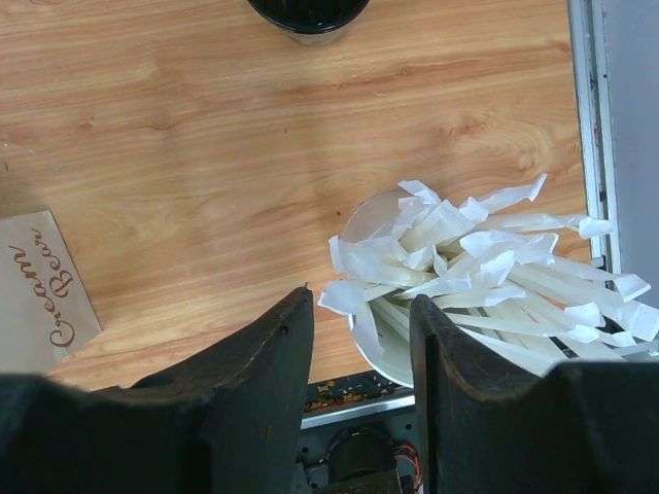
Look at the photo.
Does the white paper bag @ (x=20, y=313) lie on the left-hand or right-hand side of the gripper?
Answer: Left
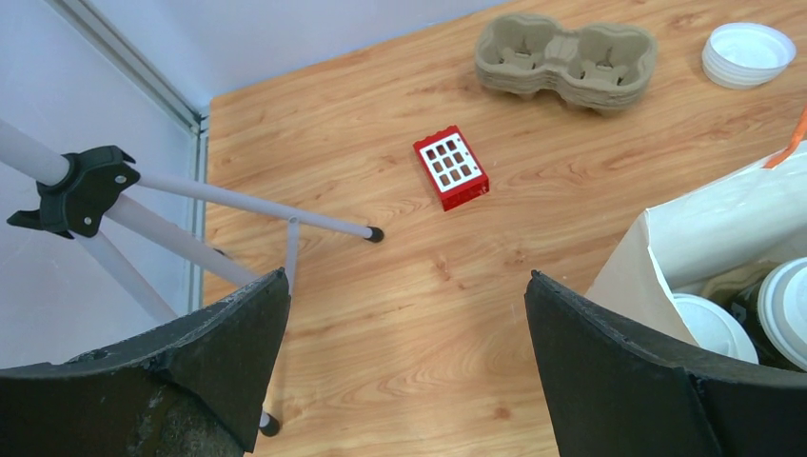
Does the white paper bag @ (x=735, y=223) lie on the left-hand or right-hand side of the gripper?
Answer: Right
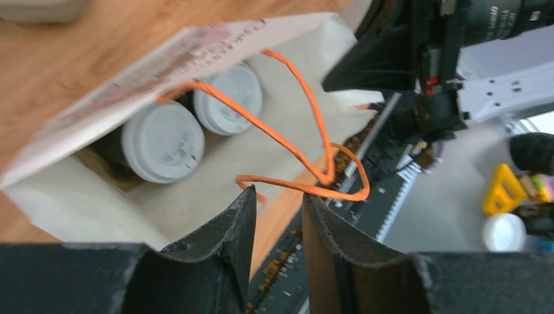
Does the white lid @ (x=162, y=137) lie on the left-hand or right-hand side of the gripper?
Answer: Left
